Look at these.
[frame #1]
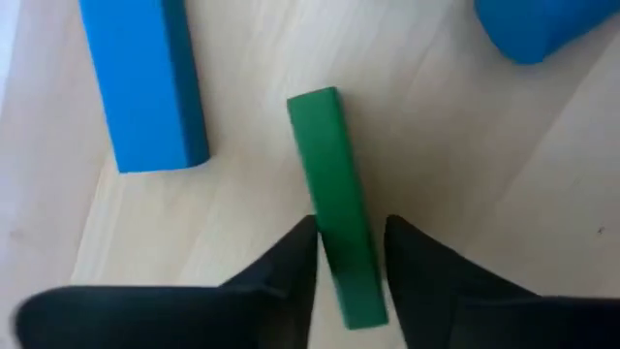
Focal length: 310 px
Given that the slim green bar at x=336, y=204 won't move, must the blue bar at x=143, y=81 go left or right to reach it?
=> right
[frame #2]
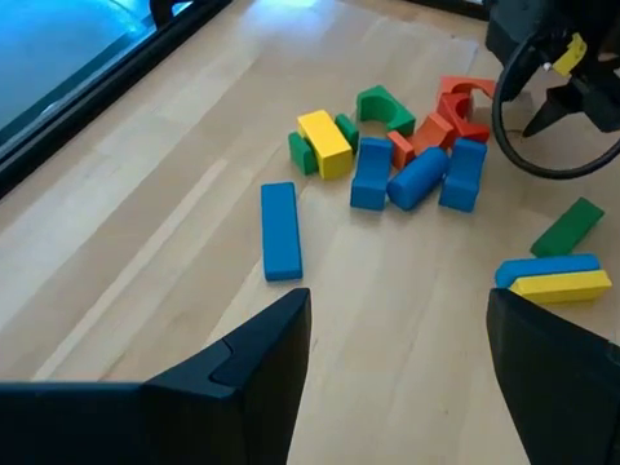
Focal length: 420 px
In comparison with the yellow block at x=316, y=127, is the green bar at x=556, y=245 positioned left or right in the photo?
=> right
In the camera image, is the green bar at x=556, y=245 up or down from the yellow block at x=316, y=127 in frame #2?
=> down
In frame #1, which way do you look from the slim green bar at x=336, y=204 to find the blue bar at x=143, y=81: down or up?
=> up
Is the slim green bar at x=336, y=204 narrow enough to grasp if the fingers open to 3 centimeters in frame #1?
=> yes
